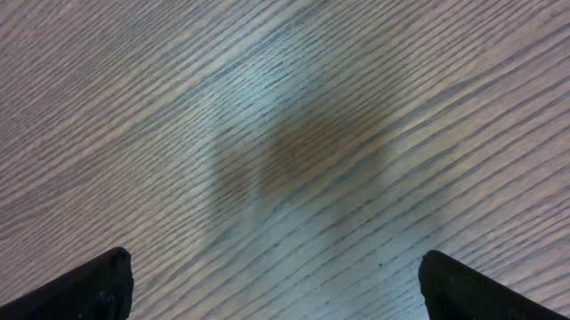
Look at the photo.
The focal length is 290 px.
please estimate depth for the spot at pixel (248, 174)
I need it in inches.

7 inches

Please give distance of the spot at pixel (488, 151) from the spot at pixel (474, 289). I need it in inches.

5 inches

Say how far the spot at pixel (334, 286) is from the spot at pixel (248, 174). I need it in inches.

4 inches

